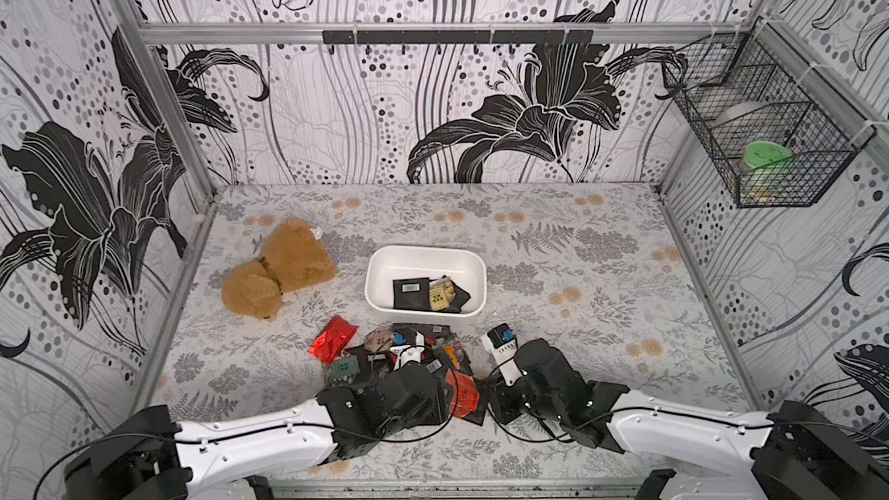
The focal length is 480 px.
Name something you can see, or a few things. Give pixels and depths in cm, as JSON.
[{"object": "shiny red foil tea bag", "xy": [330, 342], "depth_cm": 94.3}, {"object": "brown teddy bear", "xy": [295, 256], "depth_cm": 97.1}]
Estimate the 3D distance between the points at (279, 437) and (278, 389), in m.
0.412
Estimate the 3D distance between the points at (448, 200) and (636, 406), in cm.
71.6
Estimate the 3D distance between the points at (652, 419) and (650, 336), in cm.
45.5
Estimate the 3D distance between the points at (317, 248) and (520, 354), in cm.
47.3
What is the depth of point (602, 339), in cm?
96.7
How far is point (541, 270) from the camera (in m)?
1.078
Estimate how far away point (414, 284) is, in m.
1.034
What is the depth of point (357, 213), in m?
1.187
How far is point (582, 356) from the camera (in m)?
0.948
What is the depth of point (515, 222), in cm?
116.6
